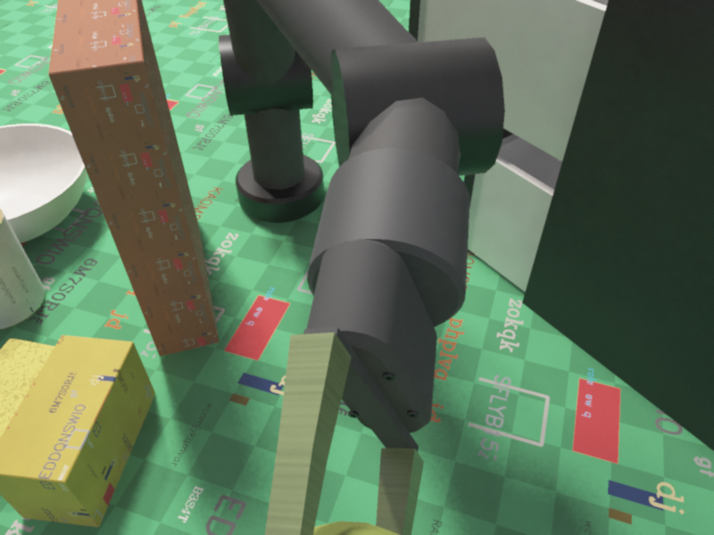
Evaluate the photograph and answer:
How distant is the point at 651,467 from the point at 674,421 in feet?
0.176

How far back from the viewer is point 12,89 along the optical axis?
0.923 metres

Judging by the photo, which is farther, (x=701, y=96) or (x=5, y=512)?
(x=5, y=512)

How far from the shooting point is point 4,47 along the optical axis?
102.8cm

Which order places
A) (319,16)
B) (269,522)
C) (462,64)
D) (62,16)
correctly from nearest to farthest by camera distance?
(269,522) < (462,64) < (319,16) < (62,16)

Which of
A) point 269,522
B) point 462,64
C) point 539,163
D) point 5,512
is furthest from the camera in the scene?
point 539,163

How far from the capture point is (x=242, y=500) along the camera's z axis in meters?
0.460

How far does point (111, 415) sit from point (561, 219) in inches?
15.63

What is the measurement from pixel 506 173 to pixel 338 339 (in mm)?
398

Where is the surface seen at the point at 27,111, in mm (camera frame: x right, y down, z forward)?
(-484, -229, 875)

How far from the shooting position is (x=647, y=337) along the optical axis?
0.492 metres

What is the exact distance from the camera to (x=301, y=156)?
2.221 feet

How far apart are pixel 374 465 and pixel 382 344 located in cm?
29.3

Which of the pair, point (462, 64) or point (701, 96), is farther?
point (701, 96)

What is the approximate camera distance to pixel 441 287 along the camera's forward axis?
0.871ft

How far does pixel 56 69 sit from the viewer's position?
0.363 metres

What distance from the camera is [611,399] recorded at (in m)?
0.523

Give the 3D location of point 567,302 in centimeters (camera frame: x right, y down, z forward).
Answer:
(19.4, 3.3, 55.1)

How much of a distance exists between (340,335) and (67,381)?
32.9 cm

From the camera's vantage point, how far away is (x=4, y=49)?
1.023m

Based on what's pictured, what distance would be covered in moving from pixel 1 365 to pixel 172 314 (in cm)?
15.3

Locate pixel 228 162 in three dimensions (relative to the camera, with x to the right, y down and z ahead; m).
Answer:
(-0.169, -0.137, 0.781)
